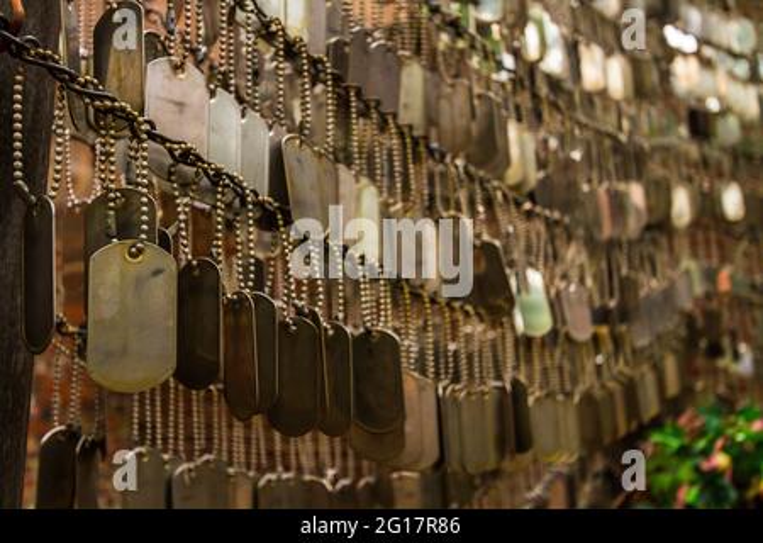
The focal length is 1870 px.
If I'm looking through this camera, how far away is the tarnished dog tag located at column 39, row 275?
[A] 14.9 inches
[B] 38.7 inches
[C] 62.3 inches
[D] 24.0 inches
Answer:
[D]
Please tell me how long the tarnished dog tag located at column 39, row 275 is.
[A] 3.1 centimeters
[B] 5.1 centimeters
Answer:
[B]
